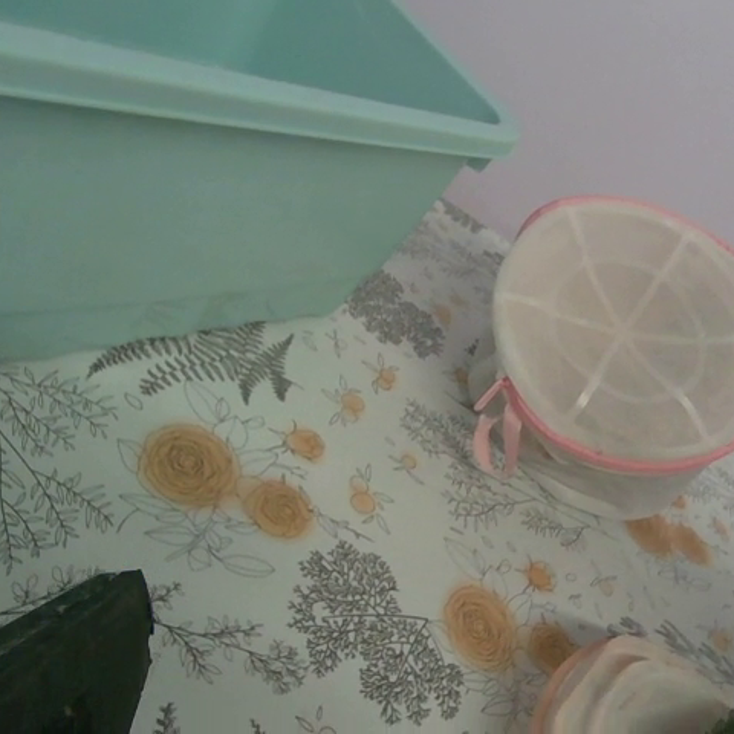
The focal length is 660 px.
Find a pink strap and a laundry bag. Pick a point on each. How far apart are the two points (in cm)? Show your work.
Pink strap: at (511, 424), depth ≈ 33.3 cm
Laundry bag: at (629, 373), depth ≈ 33.3 cm
Gap across the image ≈ 6.4 cm
Depth gap = 33.3 - 33.3 = 0.0 cm
Straight-line distance = √(gap across the image² + depth gap²) = √(6.4² + 0.0²) = 6.4 cm
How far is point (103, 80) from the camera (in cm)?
15.5
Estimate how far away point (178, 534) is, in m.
0.246
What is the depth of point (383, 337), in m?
0.399
